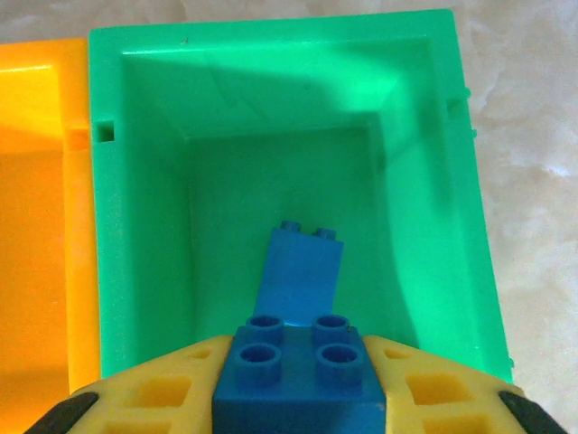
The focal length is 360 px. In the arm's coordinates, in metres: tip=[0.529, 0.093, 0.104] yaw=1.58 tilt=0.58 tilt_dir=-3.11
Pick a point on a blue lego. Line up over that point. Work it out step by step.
Blue lego: at (308, 383)
Where the gripper would land: (291, 355)
Offset right in the image ≈ 0.003 m
Offset up in the image ≈ 0.002 m
Image right, in the arm's axes = (cos(yaw), sin(yaw)) = (cos(1.58), sin(1.58)) = (-0.009, 1.000)
Image up, in the arm's axes = (-sin(yaw), cos(yaw)) = (-1.000, -0.009)
Move = offset right × image right + offset up × image up = 0.003 × (-0.009, 1.000) + 0.002 × (-1.000, -0.009) = (-0.002, 0.003) m
Target = tip + move = (0.529, 0.093) + (-0.002, 0.003) = (0.527, 0.096) m
Length of the move = √((-0.002)² + 0.003²) = 0.004 m
Lined up before the move (within 0.02 m)? 0.004 < 0.02, so yes
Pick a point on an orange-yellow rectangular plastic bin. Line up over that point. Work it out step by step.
Orange-yellow rectangular plastic bin: at (49, 300)
Where the gripper would land: (291, 355)
Offset right in the image ≈ -0.123 m
Offset up in the image ≈ 0.007 m
Image right, in the arm's axes = (cos(yaw), sin(yaw)) = (cos(1.58), sin(1.58)) = (-0.009, 1.000)
Image up, in the arm's axes = (-sin(yaw), cos(yaw)) = (-1.000, -0.009)
Move = offset right × image right + offset up × image up = -0.123 × (-0.009, 1.000) + 0.007 × (-1.000, -0.009) = (-0.006, -0.123) m
Target = tip + move = (0.529, 0.093) + (-0.006, -0.123) = (0.523, -0.030) m
Length of the move = √((-0.006)² + (-0.123)²) = 0.123 m
Lined up before the move (within 0.02 m)? 0.123 ≥ 0.02, so no
